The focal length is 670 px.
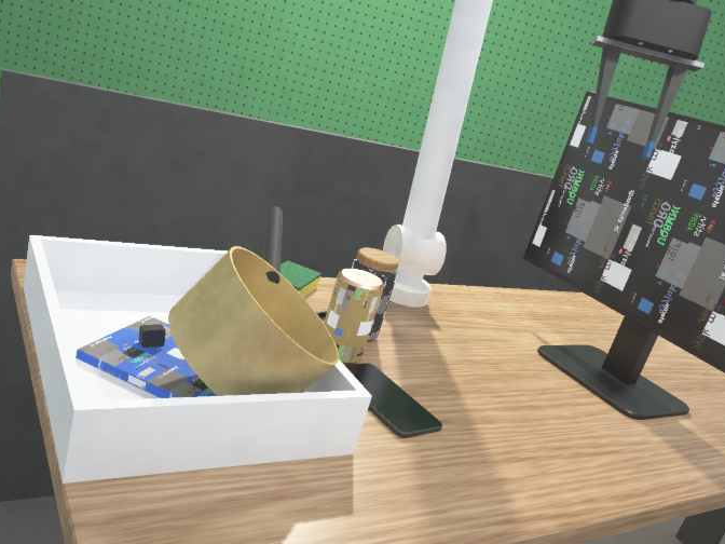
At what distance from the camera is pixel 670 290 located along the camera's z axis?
1.072 meters

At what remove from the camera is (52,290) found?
730 millimetres

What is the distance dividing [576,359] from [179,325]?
763 millimetres

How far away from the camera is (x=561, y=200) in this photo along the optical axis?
1.255 metres

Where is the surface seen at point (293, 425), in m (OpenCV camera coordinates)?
(-0.070, 0.156, 0.675)

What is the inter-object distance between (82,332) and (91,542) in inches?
13.51

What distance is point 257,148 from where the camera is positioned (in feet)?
4.738

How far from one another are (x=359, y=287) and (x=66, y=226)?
0.725 meters

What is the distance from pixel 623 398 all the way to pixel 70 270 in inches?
33.67

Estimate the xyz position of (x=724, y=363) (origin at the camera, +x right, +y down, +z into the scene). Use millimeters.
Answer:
(534, 134, 999)

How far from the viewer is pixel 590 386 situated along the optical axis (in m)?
1.089

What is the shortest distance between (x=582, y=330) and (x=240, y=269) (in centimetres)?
85.6

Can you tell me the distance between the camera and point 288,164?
149.9 centimetres

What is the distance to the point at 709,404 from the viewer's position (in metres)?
1.189

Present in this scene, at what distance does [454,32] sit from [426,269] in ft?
1.357

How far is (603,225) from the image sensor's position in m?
1.178

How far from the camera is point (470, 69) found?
1.157 m

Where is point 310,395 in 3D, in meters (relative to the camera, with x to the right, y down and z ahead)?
(-0.053, 0.126, 0.677)
